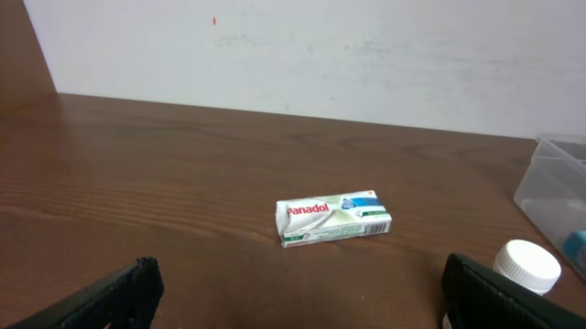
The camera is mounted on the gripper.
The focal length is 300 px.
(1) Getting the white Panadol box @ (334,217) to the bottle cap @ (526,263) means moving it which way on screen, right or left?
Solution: right
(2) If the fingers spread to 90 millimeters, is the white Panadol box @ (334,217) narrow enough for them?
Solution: yes
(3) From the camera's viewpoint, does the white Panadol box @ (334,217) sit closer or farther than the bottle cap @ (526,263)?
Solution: farther
